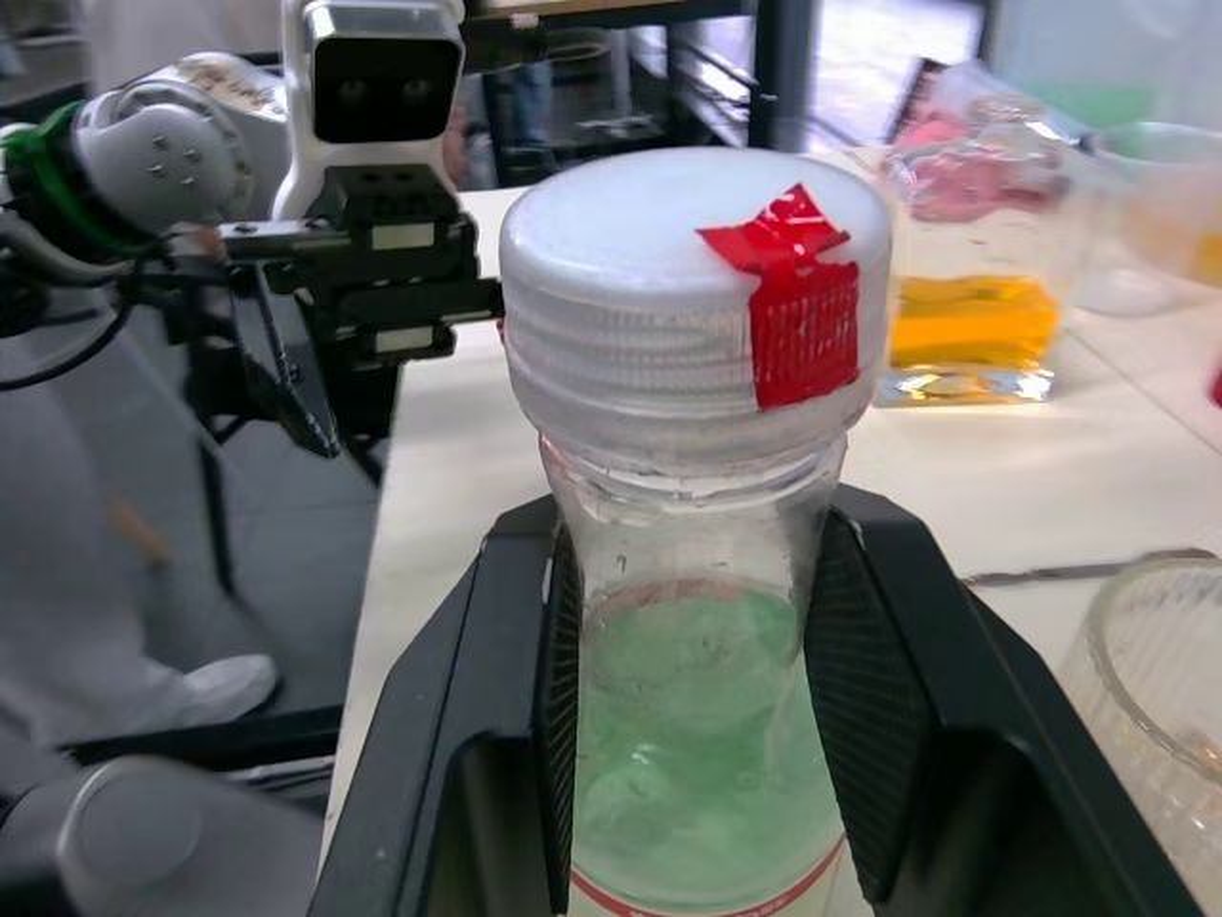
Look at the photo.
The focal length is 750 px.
<question>Camera-relative depth: does the liquid move closer or farther to get to the white cap at <625, 314>?</question>
<answer>closer</answer>
<question>quick one: does the white cap at <625, 314> move right or left to get to the liquid?</question>
<answer>right</answer>
<question>Is the white cap at <625, 314> less wide than 0.08 m? Answer yes or no.</question>
<answer>yes</answer>
